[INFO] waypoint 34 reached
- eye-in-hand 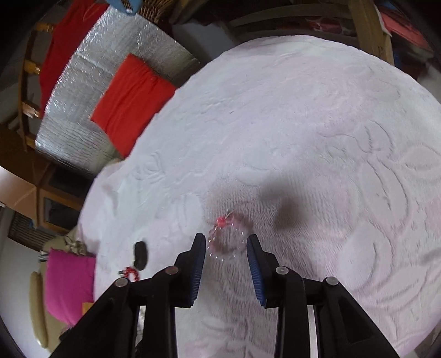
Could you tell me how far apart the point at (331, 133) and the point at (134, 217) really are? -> about 35.5 centimeters
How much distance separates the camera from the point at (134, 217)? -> about 31.3 centimeters
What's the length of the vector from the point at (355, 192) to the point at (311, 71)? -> about 17.7 centimeters
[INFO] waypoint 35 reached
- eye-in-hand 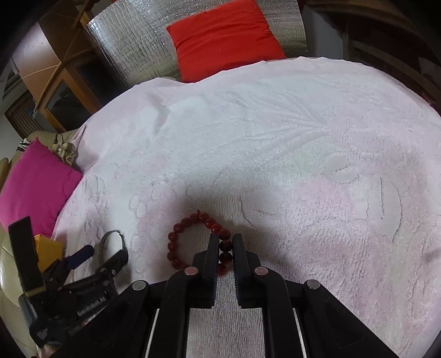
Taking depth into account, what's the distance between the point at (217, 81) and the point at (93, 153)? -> about 46.2 centimeters
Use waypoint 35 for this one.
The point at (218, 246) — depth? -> about 10.7 centimeters
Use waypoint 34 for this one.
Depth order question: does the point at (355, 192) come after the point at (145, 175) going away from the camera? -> nope
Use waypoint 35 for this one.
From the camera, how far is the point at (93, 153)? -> about 44.5 centimeters
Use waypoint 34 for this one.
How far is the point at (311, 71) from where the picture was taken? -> about 16.4 centimeters
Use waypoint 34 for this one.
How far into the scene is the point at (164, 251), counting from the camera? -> about 21.7 centimeters
